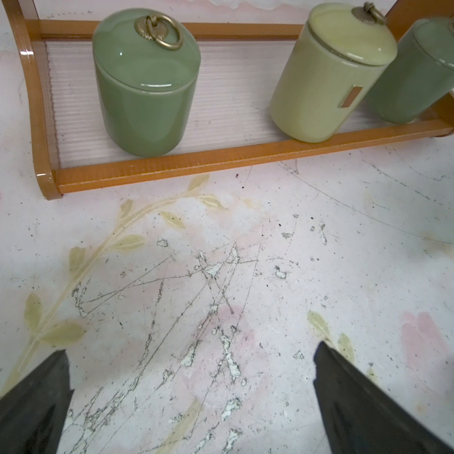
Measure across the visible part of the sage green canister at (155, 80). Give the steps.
Physical size ≈ 6.9 cm
Edges: (98, 89), (197, 74)
Size in the image = √((197 − 98)² + (89 − 74)²) = 100 px
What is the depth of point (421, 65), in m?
0.257
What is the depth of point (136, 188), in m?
0.239
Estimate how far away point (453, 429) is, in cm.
21.5
